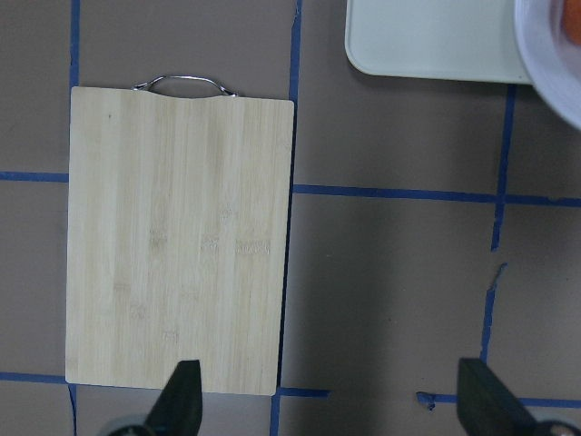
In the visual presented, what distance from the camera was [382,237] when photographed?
476mm

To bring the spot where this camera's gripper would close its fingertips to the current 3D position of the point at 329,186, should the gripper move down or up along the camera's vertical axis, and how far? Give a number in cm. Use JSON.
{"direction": "up", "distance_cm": 9.4}

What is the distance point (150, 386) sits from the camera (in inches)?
18.67

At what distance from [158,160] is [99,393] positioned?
28.2 cm

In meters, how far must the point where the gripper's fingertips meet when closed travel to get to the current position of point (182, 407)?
0.057

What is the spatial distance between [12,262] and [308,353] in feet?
1.157

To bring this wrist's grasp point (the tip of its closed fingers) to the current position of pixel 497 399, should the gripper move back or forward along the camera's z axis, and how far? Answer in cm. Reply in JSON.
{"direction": "back", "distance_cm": 4.3}

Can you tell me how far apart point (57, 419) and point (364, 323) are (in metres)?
0.378

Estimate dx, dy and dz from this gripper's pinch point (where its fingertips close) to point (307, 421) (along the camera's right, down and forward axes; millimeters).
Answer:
(5, 180, 336)

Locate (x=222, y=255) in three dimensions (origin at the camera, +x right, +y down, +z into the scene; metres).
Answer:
(-0.077, 0.040, 0.462)

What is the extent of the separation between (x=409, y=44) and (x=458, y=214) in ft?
0.633

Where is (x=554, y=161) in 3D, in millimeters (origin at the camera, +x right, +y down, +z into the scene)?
(290, -65, 466)

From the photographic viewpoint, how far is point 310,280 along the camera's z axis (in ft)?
1.576

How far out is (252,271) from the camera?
46.5cm

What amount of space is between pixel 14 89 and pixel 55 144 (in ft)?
0.242

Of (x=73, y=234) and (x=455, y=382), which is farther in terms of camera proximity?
(x=455, y=382)

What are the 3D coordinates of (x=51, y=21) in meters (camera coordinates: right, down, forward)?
(-0.260, -0.214, 0.451)

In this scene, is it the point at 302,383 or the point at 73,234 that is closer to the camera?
the point at 73,234

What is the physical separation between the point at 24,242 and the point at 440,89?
0.494 m

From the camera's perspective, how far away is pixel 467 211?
1.545 feet

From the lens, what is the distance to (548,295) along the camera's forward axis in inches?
18.95

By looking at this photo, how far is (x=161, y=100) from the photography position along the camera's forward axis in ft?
1.459

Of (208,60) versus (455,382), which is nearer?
(208,60)

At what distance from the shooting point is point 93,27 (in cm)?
45.2

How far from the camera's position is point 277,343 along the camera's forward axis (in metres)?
0.475
